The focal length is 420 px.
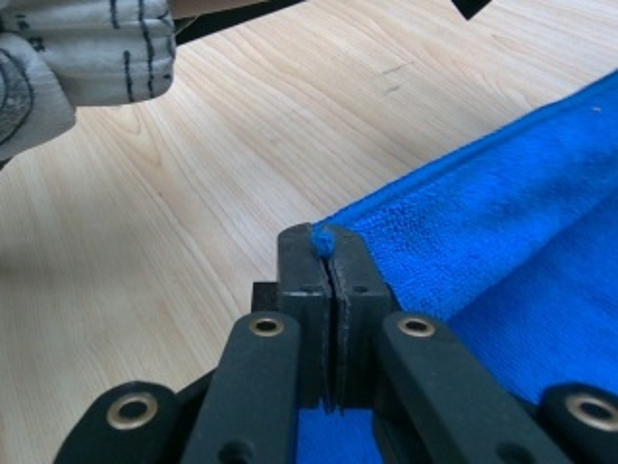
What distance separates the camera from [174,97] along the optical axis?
313mm

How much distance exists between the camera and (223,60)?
0.346m

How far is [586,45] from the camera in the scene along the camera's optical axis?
34.2 centimetres

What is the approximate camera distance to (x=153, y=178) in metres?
0.255

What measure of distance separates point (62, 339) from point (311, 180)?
0.509ft

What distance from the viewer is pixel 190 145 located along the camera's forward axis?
275 millimetres

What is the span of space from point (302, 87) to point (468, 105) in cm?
11.8

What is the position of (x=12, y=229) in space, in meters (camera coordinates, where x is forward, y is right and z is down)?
(0.230, -0.172, -0.002)

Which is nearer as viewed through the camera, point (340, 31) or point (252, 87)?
point (252, 87)

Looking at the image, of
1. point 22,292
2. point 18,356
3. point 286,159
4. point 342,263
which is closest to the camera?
point 342,263

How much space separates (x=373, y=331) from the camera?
7.6 cm

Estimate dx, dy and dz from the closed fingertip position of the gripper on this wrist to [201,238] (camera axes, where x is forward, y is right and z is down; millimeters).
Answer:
(112, -59, -3)

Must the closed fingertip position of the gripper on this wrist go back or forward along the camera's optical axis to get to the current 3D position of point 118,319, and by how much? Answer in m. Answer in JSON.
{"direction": "forward", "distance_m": 0.080}

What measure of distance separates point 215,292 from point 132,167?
0.115 meters

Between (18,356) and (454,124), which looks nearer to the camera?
(18,356)

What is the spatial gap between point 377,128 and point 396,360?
0.237m

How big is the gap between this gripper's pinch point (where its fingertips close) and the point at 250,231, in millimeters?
120

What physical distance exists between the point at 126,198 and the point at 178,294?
3.19 inches

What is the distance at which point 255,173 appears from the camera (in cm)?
25.6

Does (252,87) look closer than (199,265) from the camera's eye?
No

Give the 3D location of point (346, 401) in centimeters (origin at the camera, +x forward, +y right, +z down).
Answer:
(7.8, 0.7, 3.1)

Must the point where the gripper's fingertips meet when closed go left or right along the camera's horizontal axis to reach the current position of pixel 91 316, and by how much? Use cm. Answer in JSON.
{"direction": "left", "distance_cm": 10.5}

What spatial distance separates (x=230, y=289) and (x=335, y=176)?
95mm

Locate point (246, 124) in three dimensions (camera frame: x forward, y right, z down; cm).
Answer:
(28.8, -4.4, -7.4)

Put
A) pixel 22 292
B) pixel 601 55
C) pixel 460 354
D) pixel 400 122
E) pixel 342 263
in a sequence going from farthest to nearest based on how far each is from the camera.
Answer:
pixel 601 55
pixel 400 122
pixel 22 292
pixel 342 263
pixel 460 354

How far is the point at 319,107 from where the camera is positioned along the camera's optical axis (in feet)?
0.981

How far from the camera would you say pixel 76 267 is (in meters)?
0.213
